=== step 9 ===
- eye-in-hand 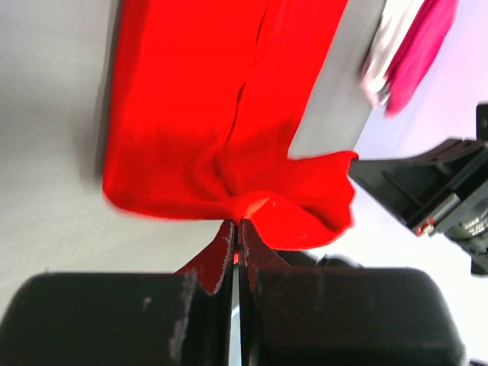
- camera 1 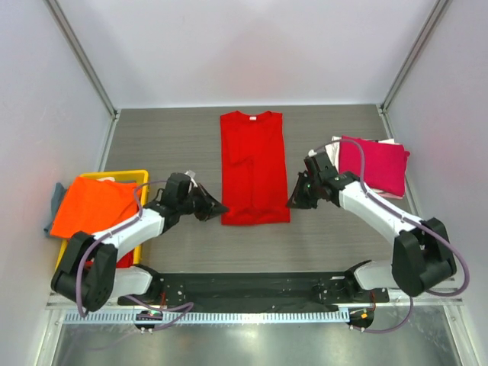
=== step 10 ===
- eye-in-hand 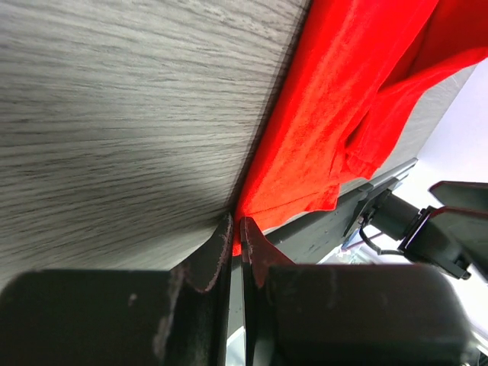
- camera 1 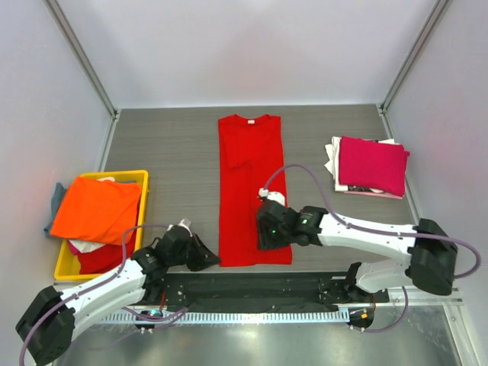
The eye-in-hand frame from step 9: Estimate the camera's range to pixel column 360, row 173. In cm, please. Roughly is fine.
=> Around 30 cm.
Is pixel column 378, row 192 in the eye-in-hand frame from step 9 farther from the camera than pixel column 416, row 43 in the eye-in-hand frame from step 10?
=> Yes.
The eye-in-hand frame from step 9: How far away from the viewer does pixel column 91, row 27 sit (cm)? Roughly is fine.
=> Around 13 cm.
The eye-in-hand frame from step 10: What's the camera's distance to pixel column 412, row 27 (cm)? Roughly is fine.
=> Around 17 cm.
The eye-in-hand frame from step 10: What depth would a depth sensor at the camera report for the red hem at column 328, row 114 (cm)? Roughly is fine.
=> Around 16 cm.
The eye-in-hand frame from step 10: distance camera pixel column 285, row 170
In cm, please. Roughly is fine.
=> Around 16 cm.
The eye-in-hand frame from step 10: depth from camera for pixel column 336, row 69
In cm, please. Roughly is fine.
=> Around 14 cm.
